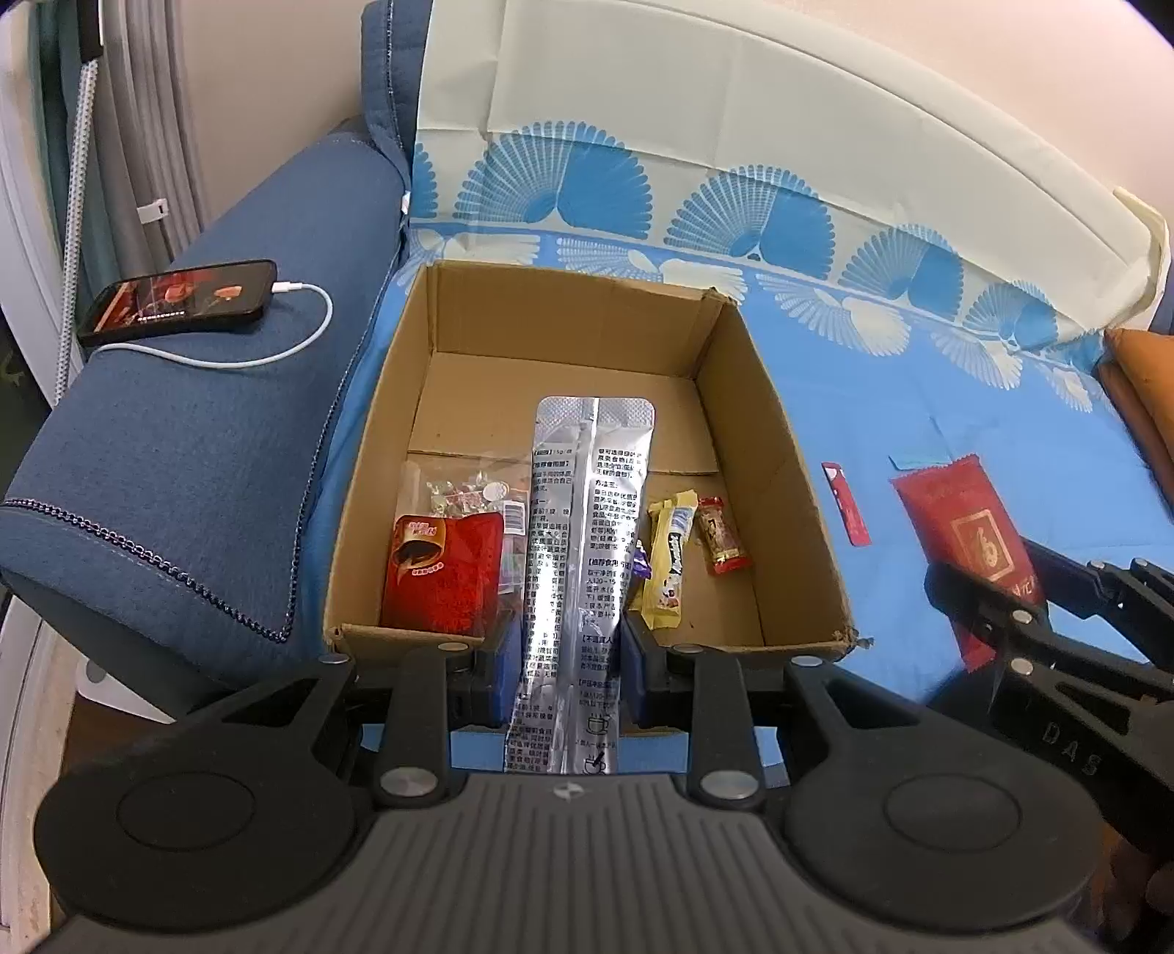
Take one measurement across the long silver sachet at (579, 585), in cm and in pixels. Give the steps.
Actual size ≈ 2.9 cm
Edge pixels: (526, 580), (626, 591)
Size in the image = √((626 - 526)² + (591 - 580)²) = 101 px
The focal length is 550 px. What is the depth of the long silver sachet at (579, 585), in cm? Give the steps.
Distance from the camera = focal length × actual size / size in the image = 550 × 2.9 / 101 = 15.8 cm
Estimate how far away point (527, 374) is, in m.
0.50
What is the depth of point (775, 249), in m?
0.72
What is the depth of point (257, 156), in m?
0.73
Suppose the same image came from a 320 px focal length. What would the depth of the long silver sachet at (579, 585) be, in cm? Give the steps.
Distance from the camera = focal length × actual size / size in the image = 320 × 2.9 / 101 = 9.2 cm
